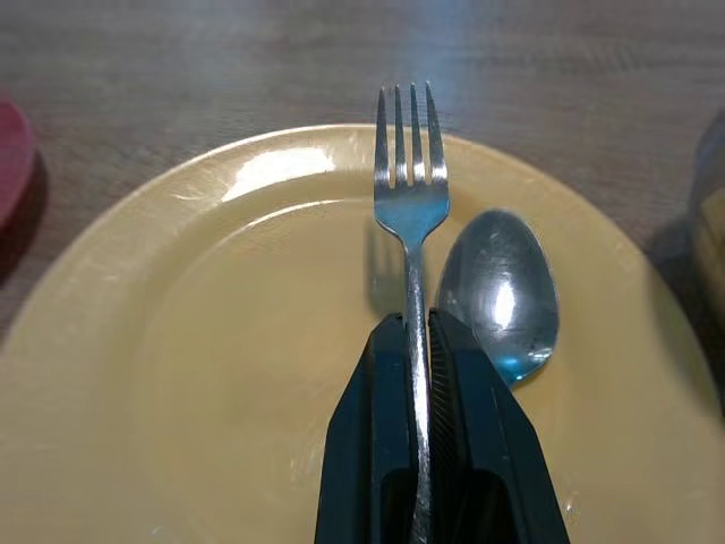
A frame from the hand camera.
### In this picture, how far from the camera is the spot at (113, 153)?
Close to 8.0 inches.

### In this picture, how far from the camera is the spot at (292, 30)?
Close to 10.9 inches.

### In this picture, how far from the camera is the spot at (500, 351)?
Close to 4.9 inches.

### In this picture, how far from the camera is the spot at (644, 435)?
Close to 4.7 inches.

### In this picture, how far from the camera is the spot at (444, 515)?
Close to 3.0 inches.

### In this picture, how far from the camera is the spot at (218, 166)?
Close to 6.6 inches.

